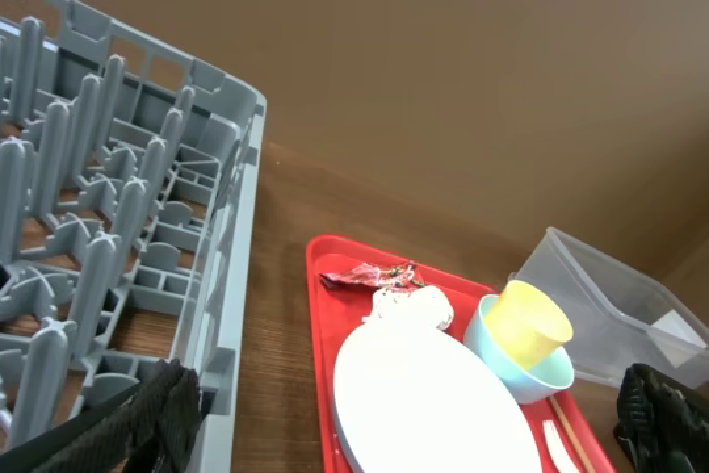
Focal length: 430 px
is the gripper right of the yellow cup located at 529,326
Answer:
No
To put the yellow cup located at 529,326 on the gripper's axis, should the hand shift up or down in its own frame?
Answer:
Down
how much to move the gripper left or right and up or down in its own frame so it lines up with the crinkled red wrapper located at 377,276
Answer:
Left by 32 mm, down by 157 mm
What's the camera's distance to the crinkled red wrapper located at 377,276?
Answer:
439 mm
